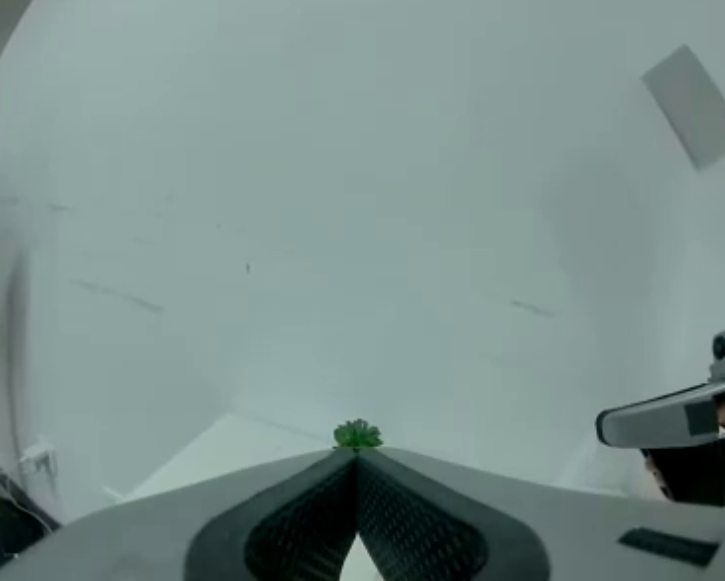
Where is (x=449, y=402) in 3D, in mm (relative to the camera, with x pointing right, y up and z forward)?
(141, -179, 453)

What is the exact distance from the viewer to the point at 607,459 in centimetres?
43.5

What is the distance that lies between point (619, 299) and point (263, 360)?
629mm

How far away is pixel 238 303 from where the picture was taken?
0.472m

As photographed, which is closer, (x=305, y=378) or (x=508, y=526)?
(x=508, y=526)

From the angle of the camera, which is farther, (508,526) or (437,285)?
(437,285)

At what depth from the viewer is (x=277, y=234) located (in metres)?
0.470

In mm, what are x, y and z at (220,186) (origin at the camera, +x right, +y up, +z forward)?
(-246, 184, 476)

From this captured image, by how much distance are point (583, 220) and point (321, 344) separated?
493 mm

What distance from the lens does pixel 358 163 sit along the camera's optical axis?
1.523ft

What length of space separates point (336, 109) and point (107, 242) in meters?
0.516

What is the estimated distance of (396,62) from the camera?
0.461 meters

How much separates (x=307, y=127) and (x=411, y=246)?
0.881ft

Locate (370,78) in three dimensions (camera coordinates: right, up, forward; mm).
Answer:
(16, 372, 463)

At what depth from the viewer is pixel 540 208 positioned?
44.9 cm

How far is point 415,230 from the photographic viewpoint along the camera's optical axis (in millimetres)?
459

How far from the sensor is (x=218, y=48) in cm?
47.9

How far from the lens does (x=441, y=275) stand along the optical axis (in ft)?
1.499

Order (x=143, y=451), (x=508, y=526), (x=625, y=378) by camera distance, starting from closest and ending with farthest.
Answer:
(x=508, y=526) < (x=625, y=378) < (x=143, y=451)

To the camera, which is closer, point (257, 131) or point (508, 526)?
point (508, 526)

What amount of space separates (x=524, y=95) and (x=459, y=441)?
0.614 meters

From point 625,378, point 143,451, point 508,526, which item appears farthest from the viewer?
point 143,451

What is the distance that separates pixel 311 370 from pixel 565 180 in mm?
538
